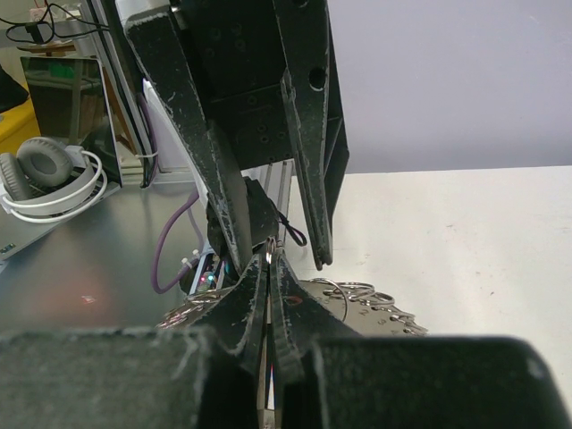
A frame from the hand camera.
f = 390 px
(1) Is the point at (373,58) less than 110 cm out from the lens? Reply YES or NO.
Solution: YES
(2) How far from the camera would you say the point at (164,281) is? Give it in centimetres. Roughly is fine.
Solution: I'd say 57 cm.
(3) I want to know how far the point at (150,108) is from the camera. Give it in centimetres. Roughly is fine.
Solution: Depth: 76 cm.
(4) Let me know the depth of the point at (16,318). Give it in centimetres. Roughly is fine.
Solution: It's roughly 54 cm from the lens.
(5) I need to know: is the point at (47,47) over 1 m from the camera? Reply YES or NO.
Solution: NO
